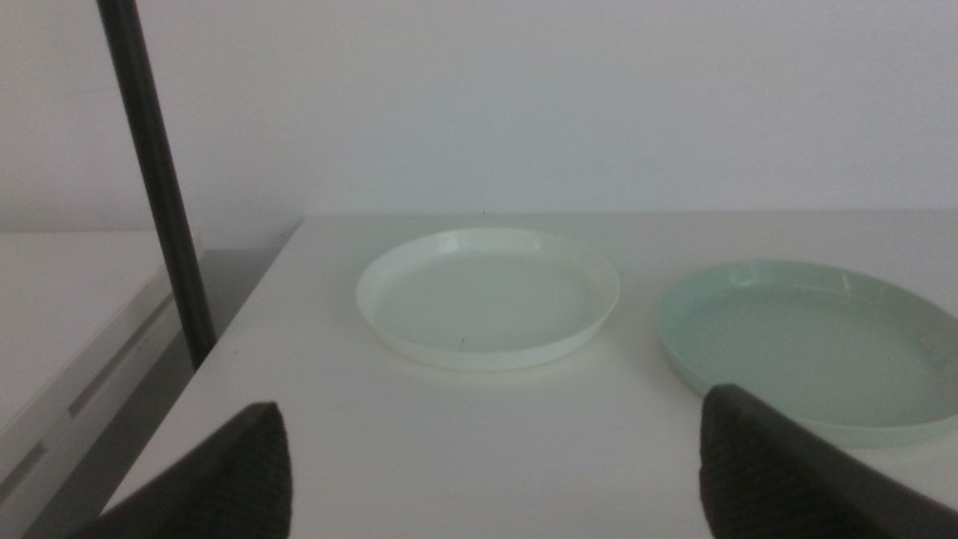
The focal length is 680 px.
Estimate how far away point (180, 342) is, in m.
0.571
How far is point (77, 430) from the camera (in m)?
0.458
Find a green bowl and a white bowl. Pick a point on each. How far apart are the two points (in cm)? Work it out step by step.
Green bowl: at (816, 345), depth ~ 45.6 cm
White bowl: at (490, 294), depth ~ 52.1 cm
Difference in the image plane ~ 21.9 cm
Depth difference = 52.1 - 45.6 = 6.5 cm
Distance = sqrt(difference in the image plane**2 + depth difference**2) = sqrt(21.9**2 + 6.5**2) = 22.8 cm
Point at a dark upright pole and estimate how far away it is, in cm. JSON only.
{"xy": [157, 171], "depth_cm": 41.9}
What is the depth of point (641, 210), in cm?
65.4
